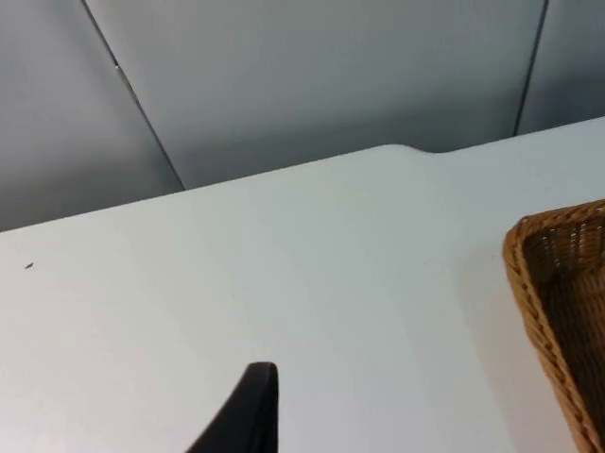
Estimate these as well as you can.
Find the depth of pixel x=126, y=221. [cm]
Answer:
62.7 centimeters
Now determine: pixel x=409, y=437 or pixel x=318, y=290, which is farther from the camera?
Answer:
pixel x=318, y=290
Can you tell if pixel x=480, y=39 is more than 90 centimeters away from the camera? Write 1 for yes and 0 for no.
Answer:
0
